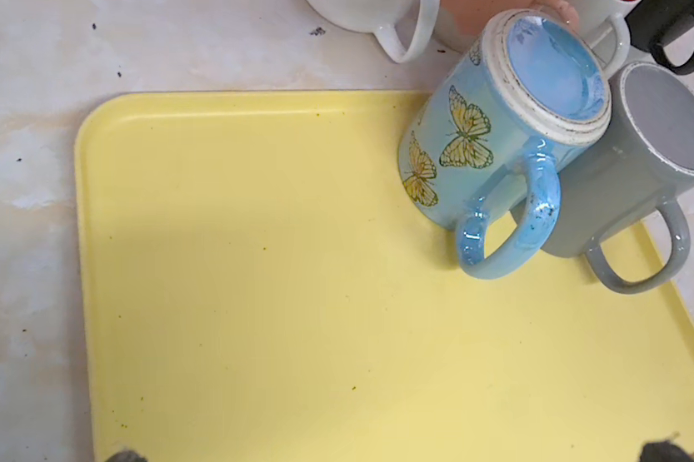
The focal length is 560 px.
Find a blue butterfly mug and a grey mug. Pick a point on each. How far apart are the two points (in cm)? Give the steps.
Blue butterfly mug: at (518, 109), depth: about 28.0 cm
Grey mug: at (651, 157), depth: about 30.7 cm
Offset across the image: about 8.2 cm
Depth offset = 30.7 - 28.0 = 2.7 cm
Distance = sqrt(offset across the image^2 + depth offset^2) = sqrt(8.2^2 + 2.7^2) = 8.6 cm
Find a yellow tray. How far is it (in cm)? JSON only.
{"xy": [391, 424], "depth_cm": 29.3}
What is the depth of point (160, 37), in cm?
34.8
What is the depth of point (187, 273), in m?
0.286
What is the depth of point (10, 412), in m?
0.234
